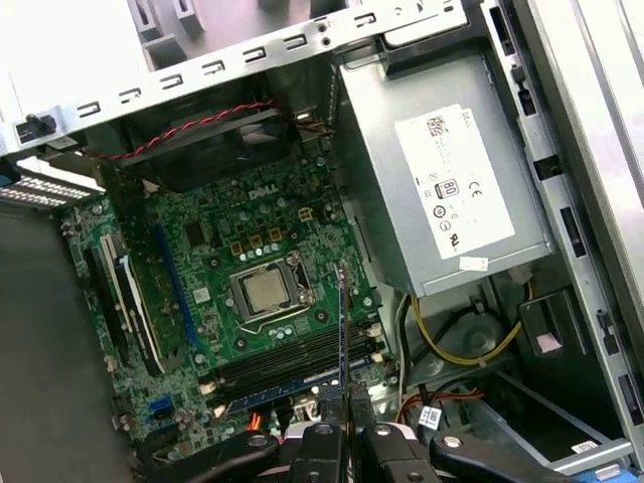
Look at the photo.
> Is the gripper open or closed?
Closed
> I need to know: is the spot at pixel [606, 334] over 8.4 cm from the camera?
Yep.
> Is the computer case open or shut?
The computer case is open, with its insides exposed.
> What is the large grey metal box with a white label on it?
It is the computer's power supply.
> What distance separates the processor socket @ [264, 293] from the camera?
34.8 cm.
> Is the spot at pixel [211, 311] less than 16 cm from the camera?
Nope.
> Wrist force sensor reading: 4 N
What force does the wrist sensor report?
4 N
